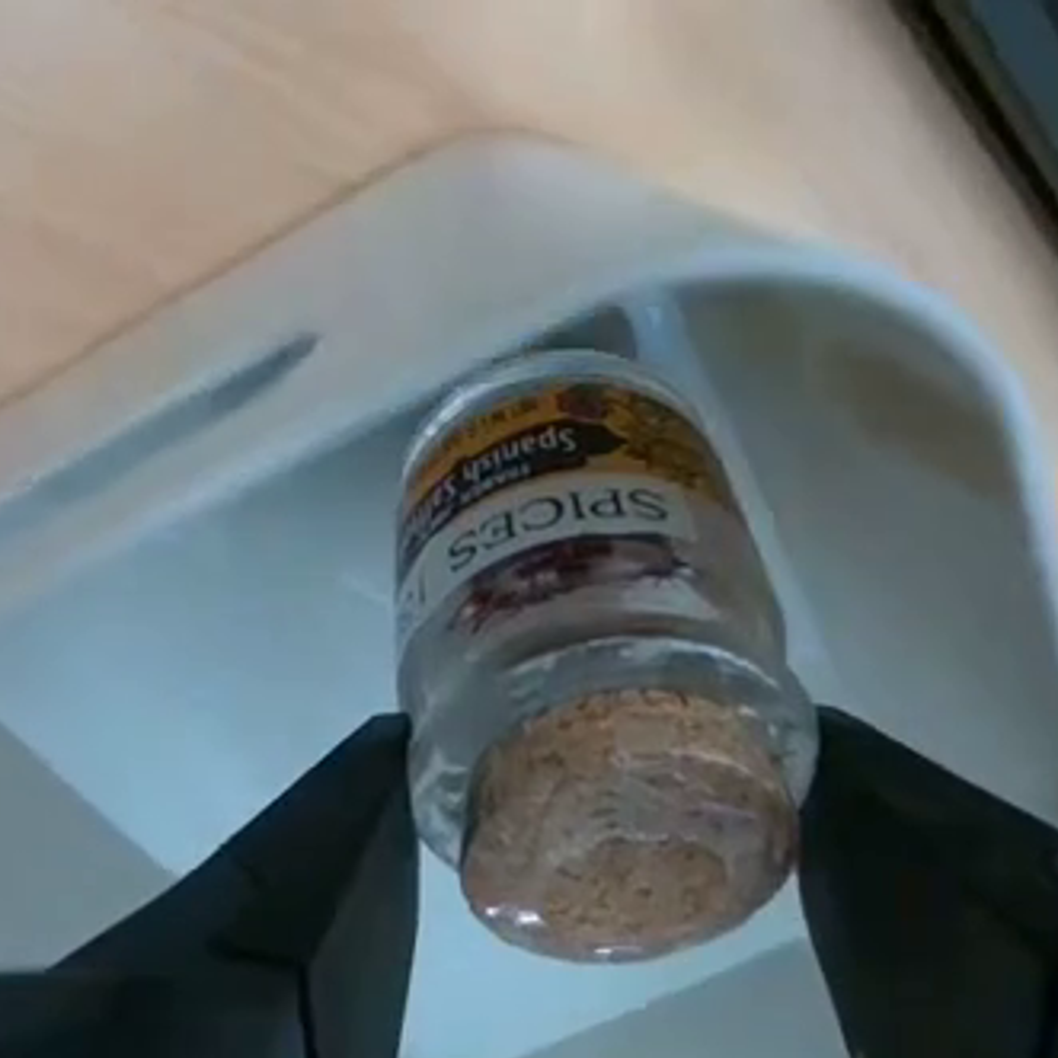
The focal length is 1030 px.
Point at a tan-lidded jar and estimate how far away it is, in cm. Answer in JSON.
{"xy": [596, 685], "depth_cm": 8.7}
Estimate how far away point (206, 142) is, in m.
0.124
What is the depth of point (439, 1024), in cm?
21.8
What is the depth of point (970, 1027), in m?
0.069
